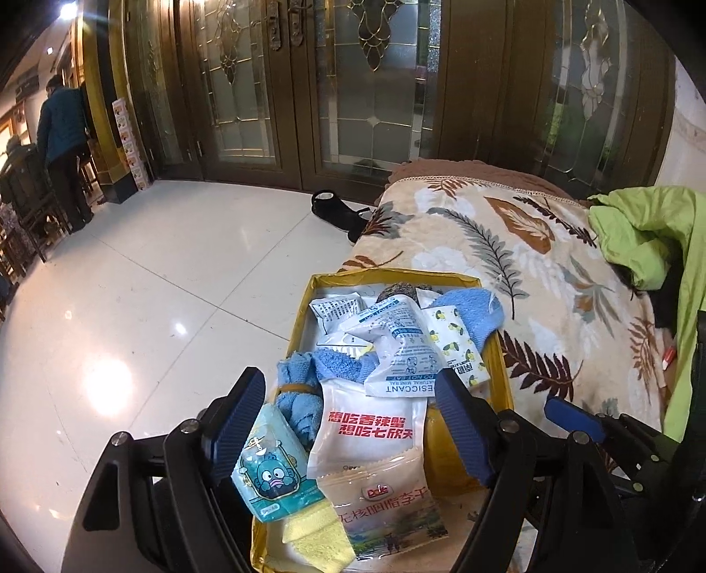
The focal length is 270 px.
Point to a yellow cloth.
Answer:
(318, 540)

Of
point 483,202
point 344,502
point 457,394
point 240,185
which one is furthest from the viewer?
point 240,185

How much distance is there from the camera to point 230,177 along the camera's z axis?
4.886 ft

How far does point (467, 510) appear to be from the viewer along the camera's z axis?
0.161 meters

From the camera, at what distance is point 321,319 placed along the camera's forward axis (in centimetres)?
27.4

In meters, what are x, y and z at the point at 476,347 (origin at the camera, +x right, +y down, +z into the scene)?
(0.107, 0.042, 0.211)

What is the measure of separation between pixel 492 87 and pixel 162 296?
1466mm

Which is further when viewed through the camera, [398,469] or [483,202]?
[483,202]

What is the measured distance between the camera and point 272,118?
109.6 centimetres

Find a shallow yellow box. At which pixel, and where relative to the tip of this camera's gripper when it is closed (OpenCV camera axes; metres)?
(304, 308), offset (-0.046, -0.024, 0.139)

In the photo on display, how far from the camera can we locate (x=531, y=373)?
0.803ft

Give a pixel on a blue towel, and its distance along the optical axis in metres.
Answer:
[477,308], 0.224 metres

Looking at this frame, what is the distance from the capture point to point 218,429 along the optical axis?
0.069 m

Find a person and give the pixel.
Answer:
(61,146)

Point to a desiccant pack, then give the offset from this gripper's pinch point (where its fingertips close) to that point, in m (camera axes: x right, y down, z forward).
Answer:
[406,352], offset (0.035, -0.001, 0.034)

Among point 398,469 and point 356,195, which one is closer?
point 398,469

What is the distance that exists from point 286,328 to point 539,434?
0.773m

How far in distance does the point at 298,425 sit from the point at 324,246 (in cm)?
91.4

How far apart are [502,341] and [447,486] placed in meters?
0.177

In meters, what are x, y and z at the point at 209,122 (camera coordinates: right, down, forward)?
(-0.859, -1.074, 1.237)

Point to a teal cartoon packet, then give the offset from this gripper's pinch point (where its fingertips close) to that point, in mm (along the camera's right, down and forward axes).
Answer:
(269,467), offset (-53, 76, 18)

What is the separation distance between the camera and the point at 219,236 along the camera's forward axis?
1.122 m

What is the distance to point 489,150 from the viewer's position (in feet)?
2.713
